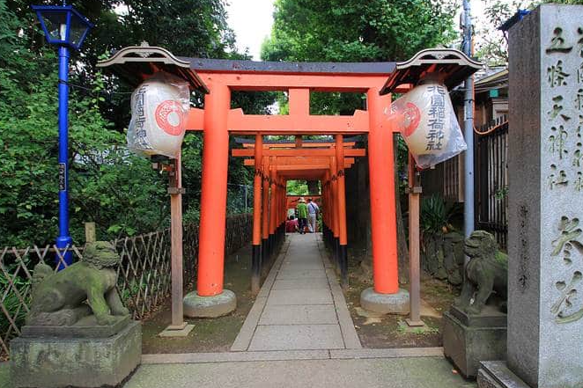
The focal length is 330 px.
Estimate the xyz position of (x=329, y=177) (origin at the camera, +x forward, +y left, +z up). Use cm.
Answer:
(1147, -135, 57)

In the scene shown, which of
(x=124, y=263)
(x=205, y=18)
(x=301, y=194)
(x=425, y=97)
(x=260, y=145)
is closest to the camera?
(x=425, y=97)

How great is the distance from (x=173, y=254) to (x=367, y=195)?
6670 millimetres

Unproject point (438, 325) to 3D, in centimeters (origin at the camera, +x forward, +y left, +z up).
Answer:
(458, -213, -191)

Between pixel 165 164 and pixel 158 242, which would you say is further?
pixel 158 242

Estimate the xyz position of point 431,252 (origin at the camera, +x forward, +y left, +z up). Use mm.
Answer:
(7422, -3242, -1350)

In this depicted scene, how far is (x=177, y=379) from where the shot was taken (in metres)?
3.39

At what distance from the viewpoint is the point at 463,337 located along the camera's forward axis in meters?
3.13

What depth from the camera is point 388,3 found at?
25.6 feet

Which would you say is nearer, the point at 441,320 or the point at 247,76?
the point at 441,320

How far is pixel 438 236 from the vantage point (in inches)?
284

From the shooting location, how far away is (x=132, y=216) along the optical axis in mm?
6201

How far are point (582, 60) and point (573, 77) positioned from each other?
150 mm

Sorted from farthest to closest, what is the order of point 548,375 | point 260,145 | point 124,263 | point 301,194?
1. point 301,194
2. point 260,145
3. point 124,263
4. point 548,375

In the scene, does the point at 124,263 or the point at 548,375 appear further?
the point at 124,263

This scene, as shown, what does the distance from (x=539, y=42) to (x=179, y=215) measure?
446 centimetres

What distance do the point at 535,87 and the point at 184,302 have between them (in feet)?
17.1

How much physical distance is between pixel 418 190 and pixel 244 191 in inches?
455

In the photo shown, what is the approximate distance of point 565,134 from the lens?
94.4 inches

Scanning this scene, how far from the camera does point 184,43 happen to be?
9.76 metres

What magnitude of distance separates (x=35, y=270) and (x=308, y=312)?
3656mm

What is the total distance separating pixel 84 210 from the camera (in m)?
5.98

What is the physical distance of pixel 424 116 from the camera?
4.05 metres
